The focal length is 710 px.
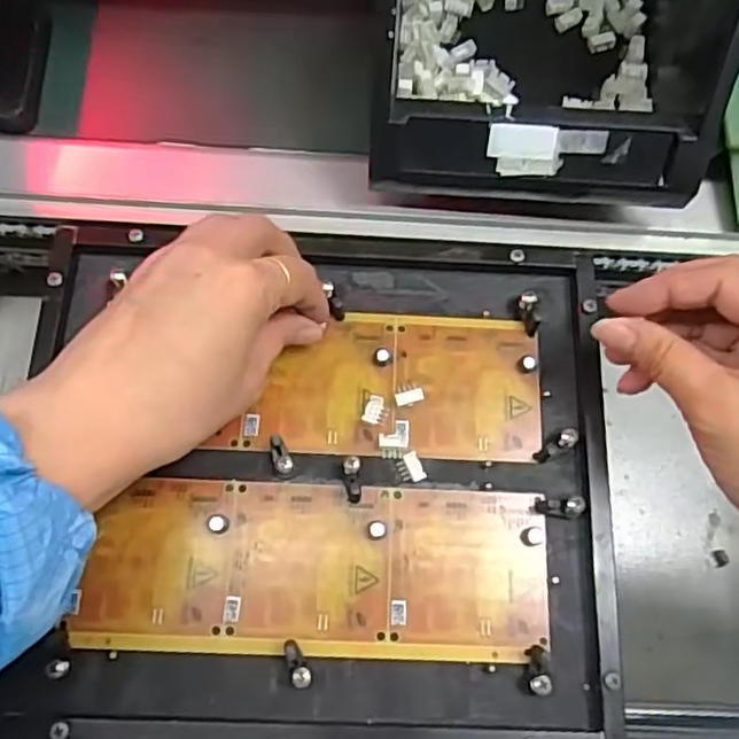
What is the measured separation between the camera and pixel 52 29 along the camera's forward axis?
0.39 meters

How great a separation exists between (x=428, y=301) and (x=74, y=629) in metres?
0.22

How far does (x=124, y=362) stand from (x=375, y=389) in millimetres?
129

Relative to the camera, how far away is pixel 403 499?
0.33 meters

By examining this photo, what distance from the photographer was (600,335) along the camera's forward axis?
0.974 feet

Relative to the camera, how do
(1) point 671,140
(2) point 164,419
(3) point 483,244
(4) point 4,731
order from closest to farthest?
(2) point 164,419, (4) point 4,731, (1) point 671,140, (3) point 483,244

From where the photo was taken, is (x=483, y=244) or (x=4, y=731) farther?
(x=483, y=244)

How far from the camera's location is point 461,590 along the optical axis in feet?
1.04

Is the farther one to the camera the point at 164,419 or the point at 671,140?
the point at 671,140

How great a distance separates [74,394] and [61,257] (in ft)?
0.41

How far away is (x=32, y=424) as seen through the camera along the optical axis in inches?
9.52

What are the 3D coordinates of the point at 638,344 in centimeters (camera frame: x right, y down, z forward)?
(11.1, -1.0, 29.1)

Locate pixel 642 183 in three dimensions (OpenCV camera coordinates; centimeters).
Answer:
(12.8, -8.7, 33.1)

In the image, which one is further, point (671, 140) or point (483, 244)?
point (483, 244)

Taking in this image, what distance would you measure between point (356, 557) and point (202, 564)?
0.07 meters

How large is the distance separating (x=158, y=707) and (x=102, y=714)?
22 mm

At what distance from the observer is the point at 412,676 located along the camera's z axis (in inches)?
12.02

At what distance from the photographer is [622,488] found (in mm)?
442

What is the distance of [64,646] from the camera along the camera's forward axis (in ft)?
0.98

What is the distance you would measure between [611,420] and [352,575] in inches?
8.61

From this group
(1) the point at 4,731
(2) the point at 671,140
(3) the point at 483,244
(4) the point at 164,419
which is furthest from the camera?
(3) the point at 483,244

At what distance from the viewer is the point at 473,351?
1.144 ft

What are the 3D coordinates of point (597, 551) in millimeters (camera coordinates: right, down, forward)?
(102, 81, 316)
